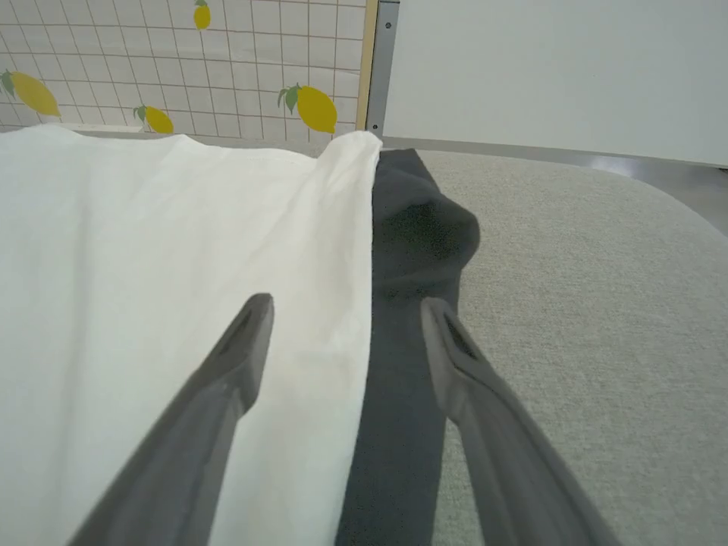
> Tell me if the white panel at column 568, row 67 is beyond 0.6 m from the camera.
Yep.
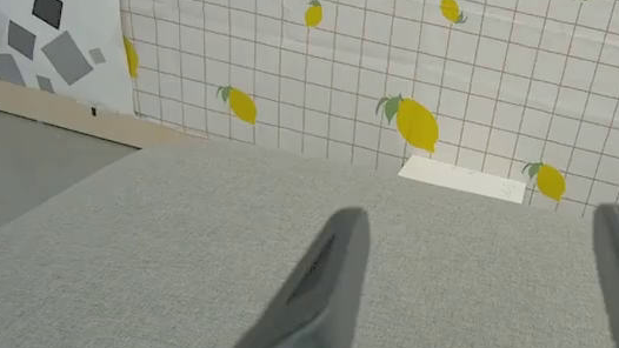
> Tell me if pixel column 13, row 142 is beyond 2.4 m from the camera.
Nope.
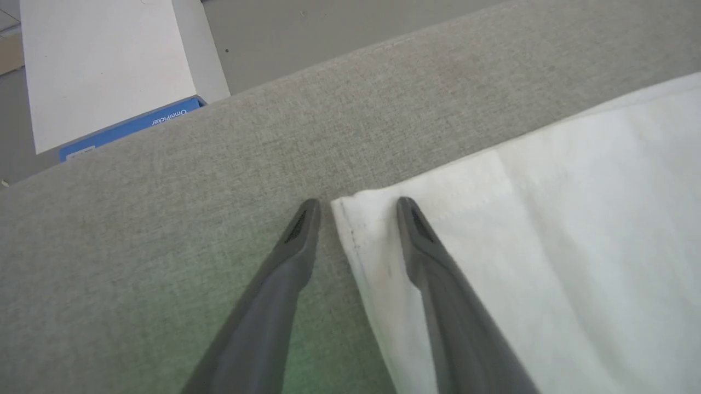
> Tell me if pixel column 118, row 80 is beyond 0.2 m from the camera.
Yep.
